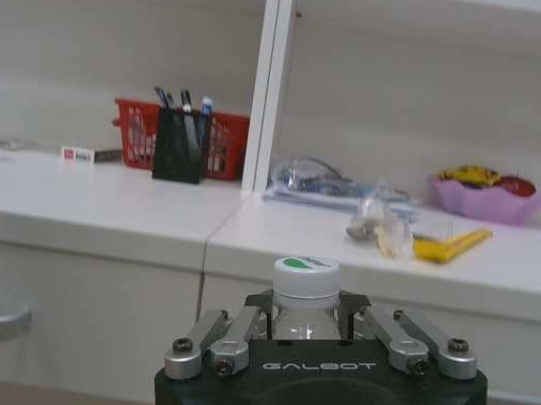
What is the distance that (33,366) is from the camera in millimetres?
358

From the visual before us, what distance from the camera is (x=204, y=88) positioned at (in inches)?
33.65

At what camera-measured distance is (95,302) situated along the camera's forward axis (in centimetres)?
34.5

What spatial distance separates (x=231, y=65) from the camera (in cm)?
84.1

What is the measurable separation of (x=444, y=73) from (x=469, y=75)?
4.8 centimetres

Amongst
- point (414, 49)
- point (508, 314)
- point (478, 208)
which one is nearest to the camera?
point (508, 314)

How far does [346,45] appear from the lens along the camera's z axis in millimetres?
815

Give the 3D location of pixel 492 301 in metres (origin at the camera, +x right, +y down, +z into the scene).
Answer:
(0.179, 0.080, 0.323)

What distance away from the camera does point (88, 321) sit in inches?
13.65

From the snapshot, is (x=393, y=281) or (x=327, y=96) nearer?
(x=393, y=281)

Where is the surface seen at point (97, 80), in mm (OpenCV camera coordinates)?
(-361, -255, 870)

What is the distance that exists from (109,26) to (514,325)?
874mm

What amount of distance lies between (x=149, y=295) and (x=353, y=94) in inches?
24.74

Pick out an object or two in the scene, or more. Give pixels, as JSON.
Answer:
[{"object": "white-and-green cap", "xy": [306, 278]}]

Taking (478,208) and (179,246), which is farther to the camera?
(478,208)

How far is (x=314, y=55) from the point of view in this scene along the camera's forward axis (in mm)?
820

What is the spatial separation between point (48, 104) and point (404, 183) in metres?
0.769

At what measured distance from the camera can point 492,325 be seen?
325 millimetres
